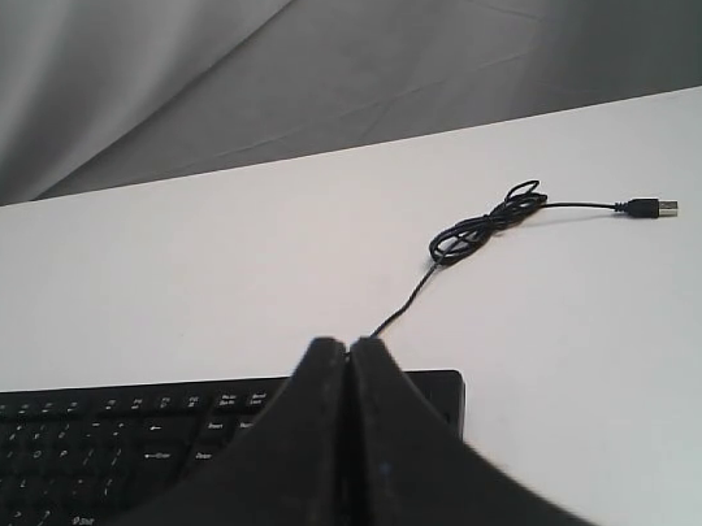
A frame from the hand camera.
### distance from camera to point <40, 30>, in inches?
About 43.6in.

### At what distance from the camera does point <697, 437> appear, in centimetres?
About 31.6cm.

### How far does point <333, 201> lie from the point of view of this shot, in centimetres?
About 62.1cm.

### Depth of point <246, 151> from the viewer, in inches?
About 49.2in.

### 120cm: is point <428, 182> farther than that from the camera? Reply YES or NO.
NO.

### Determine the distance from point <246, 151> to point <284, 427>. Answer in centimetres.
About 120.9cm.

